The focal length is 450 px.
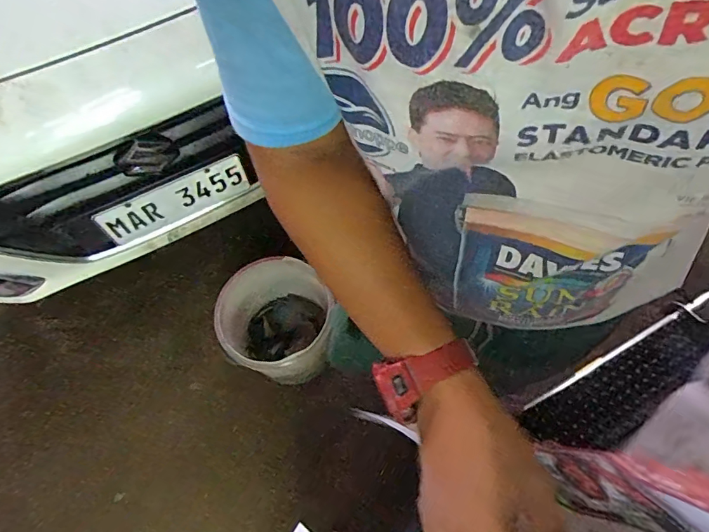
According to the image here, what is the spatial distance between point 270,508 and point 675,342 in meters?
1.150

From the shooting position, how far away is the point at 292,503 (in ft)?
4.484

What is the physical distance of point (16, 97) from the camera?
0.860m

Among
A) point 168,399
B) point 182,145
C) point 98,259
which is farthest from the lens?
point 168,399

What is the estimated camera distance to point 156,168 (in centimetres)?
107.2

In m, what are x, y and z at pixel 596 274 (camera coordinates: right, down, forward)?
(0.183, 0.006, 0.339)

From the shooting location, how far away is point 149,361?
135.4 centimetres

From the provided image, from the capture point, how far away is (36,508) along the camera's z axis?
1166mm

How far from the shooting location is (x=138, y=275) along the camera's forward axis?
1304 mm

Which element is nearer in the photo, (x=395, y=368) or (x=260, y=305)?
(x=395, y=368)

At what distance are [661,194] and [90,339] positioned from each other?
4.590 ft

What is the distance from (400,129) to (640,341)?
88.9cm

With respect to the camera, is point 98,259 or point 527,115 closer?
point 527,115

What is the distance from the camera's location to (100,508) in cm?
122.7

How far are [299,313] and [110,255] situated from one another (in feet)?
1.776

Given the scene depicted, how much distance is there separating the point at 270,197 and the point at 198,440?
1242mm

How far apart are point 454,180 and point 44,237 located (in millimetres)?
1071

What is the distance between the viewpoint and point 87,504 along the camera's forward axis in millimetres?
1202

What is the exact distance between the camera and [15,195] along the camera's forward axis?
939 millimetres

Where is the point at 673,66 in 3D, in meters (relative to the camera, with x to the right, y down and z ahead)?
(0.137, -0.085, 0.191)

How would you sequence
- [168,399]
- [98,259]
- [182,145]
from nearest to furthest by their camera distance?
1. [182,145]
2. [98,259]
3. [168,399]

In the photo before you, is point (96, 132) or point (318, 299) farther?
point (318, 299)

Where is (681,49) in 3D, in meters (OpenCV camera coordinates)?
(0.135, -0.090, 0.185)
